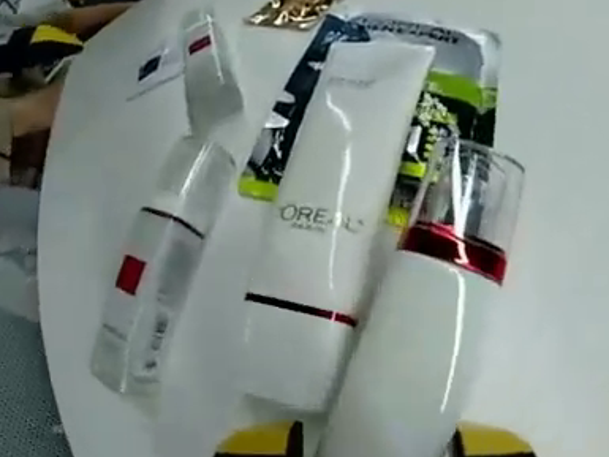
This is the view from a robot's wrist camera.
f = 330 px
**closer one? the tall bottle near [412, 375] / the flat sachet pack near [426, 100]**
The tall bottle.

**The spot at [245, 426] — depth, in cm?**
About 12.4 cm.

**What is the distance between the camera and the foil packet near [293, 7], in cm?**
About 22.4 cm.

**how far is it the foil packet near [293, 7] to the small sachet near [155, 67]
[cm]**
About 11.9 cm.

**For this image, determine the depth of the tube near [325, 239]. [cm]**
About 11.4 cm.

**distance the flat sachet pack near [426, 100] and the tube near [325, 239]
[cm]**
About 10.1 cm.

